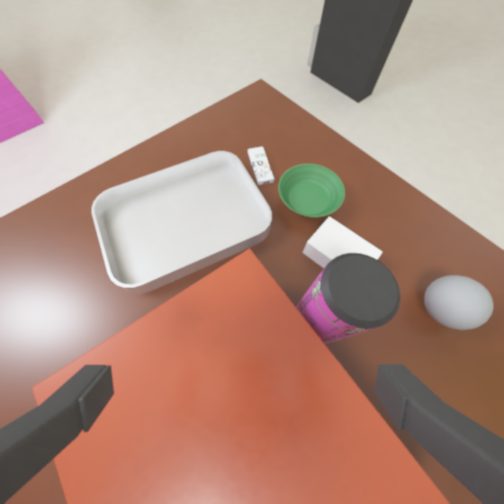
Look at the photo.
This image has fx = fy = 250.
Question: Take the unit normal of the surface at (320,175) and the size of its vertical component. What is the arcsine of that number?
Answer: About 37°.

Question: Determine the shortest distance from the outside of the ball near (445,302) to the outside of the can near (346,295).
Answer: About 92 millimetres.

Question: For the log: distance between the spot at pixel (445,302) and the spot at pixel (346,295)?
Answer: About 163 millimetres.

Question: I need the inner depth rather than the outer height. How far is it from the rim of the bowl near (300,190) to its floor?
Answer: About 19 millimetres.

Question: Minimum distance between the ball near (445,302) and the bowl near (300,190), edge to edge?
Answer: About 135 millimetres.

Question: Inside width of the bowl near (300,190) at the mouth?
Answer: About 85 millimetres.

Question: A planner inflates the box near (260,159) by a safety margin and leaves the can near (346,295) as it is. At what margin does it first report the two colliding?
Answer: About 178 millimetres.

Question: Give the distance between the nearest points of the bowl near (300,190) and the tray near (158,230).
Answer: About 20 millimetres.

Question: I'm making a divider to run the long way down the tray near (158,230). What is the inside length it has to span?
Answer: About 200 millimetres.

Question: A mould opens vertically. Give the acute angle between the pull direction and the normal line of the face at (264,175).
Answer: About 1°.

